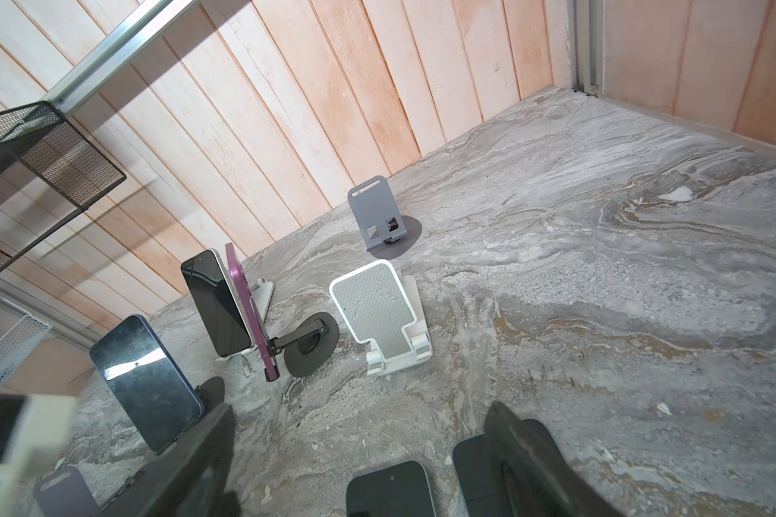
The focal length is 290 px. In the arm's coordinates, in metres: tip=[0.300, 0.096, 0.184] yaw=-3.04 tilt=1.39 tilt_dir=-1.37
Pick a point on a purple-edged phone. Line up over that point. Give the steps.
Purple-edged phone: pixel (252, 308)
Going straight down, the gripper lands: below the picture
Gap right in the picture ≈ -0.154 m
Gap up in the picture ≈ 0.156 m
Picture right, in the arm's axes = (cos(yaw), sin(yaw)) = (cos(-3.04), sin(-3.04)) = (-0.995, -0.101)
Picture up, in the arm's axes = (-sin(yaw), cos(yaw)) = (0.101, -0.995)
Move = gap right × picture right + gap up × picture up = -0.154 × (-0.995, -0.101) + 0.156 × (0.101, -0.995) = (0.169, -0.140) m
Target = tip + move = (0.300, 0.096) + (0.169, -0.140) = (0.469, -0.044) m
Length of the move = √(0.169² + (-0.140)²) = 0.219 m
Lined up already (within 0.02 m)? 0.219 ≥ 0.02, so no
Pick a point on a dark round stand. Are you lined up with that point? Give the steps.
Dark round stand: pixel (312, 343)
Going straight down, the gripper lands: below the picture
Gap right in the picture ≈ -0.156 m
Gap up in the picture ≈ 0.181 m
Picture right, in the arm's axes = (cos(yaw), sin(yaw)) = (cos(-3.04), sin(-3.04)) = (-0.995, -0.101)
Picture up, in the arm's axes = (-sin(yaw), cos(yaw)) = (0.101, -0.995)
Move = gap right × picture right + gap up × picture up = -0.156 × (-0.995, -0.101) + 0.181 × (0.101, -0.995) = (0.174, -0.164) m
Target = tip + move = (0.300, 0.096) + (0.174, -0.164) = (0.474, -0.068) m
Length of the move = √(0.174² + (-0.164)²) = 0.239 m
Lined up (within 0.02 m)? 0.239 ≥ 0.02, so no
